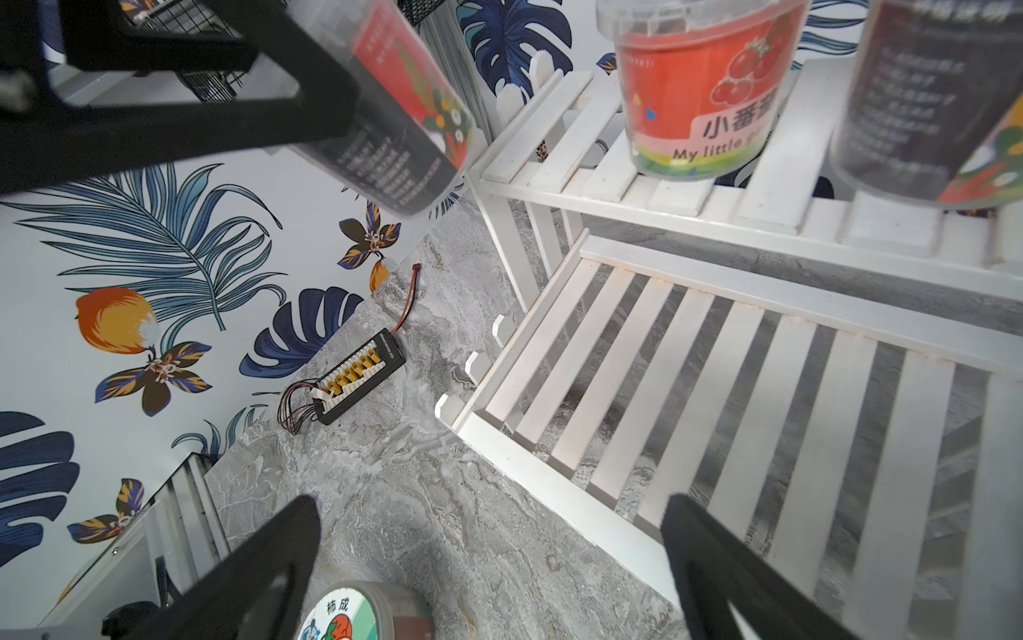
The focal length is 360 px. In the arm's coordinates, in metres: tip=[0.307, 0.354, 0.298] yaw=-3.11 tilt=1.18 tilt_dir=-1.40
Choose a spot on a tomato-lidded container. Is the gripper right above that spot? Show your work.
Tomato-lidded container: pixel (705, 54)
Spot straight below the gripper: (602, 599)
Gap right in the image ~ 0.082 m
Gap up in the image ~ 0.107 m
Image right, in the arm's axes = (cos(yaw), sin(yaw)) = (cos(-3.11), sin(-3.11)) = (-1.000, -0.032)
Image up, in the arm's axes = (-sin(yaw), cos(yaw)) = (0.032, -1.000)
Move = gap right * image right + gap up * image up = 0.082 * (-1.000, -0.032) + 0.107 * (0.032, -1.000) = (-0.079, -0.110) m
Goal = tip + move = (0.307, 0.354) + (-0.079, -0.110) = (0.228, 0.244) m
Distance to move = sqrt((-0.079)**2 + (-0.110)**2) = 0.135 m
Lined up (within 0.02 m)? 0.135 >= 0.02, so no
